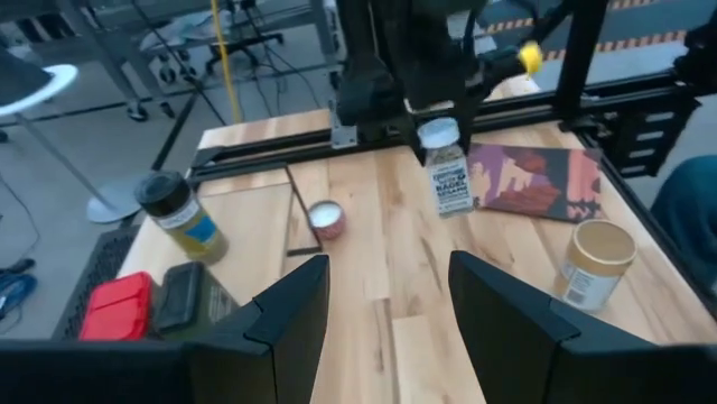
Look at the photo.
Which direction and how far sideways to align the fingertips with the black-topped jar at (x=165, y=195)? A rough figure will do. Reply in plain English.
It comes to 19 centimetres to the left.

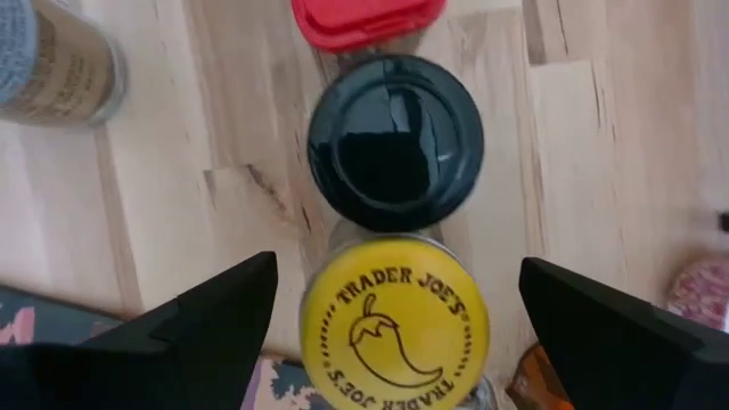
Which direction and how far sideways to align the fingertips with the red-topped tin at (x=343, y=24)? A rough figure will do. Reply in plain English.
It comes to 2 centimetres to the left.

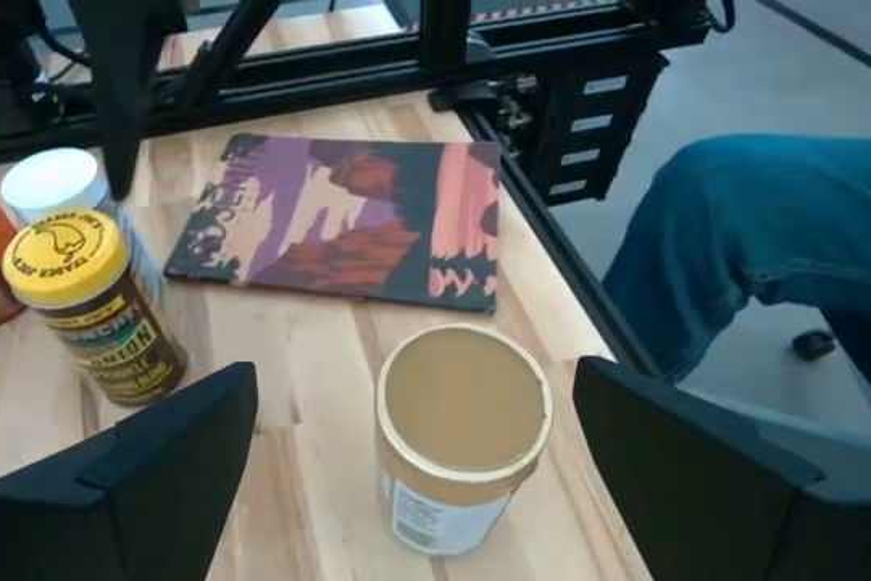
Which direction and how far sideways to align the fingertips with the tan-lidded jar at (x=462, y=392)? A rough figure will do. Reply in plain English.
It comes to 2 centimetres to the right.

